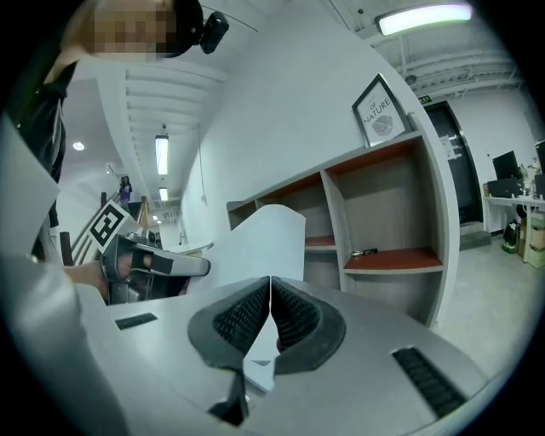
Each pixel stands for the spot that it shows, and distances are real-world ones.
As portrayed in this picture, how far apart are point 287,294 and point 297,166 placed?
51.3 centimetres

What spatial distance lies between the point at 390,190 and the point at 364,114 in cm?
23.9

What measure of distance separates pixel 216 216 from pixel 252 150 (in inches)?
33.78

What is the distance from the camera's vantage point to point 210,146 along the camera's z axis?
1.27m

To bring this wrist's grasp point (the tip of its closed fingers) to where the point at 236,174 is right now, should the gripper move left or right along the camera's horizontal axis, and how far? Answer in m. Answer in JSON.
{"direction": "left", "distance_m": 0.266}

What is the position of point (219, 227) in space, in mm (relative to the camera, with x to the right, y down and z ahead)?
(-574, 129, 1288)

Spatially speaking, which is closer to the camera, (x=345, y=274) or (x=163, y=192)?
(x=345, y=274)

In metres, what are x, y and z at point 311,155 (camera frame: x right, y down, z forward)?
(0.146, -0.235, 0.464)

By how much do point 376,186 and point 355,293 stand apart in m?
0.37

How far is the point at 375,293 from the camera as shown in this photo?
13.16 inches

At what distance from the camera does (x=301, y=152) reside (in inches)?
19.42

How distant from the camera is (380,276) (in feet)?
1.07

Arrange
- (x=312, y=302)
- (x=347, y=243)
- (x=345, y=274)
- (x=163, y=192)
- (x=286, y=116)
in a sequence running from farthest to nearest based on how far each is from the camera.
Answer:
(x=163, y=192), (x=286, y=116), (x=347, y=243), (x=345, y=274), (x=312, y=302)

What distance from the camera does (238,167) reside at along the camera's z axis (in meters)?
0.87

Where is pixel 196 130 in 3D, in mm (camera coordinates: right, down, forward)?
(-1311, -1437, 1746)

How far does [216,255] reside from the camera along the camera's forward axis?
171 mm

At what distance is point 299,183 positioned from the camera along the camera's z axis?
0.42m

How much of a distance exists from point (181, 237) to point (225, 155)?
14.806 ft

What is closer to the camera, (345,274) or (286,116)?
(345,274)

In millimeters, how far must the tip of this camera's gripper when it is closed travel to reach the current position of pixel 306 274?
525

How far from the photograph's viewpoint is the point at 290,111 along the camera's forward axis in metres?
0.49

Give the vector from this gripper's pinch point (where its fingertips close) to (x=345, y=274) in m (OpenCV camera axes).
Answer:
(0.204, 0.110, 0.203)

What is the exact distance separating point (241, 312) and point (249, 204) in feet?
1.98

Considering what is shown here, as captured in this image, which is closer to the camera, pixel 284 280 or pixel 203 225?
pixel 284 280

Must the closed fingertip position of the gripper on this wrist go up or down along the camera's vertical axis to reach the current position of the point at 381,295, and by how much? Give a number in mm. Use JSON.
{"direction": "down", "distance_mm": 219}

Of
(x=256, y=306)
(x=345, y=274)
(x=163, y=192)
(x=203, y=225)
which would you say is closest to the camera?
(x=256, y=306)

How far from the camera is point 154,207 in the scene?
11.738ft
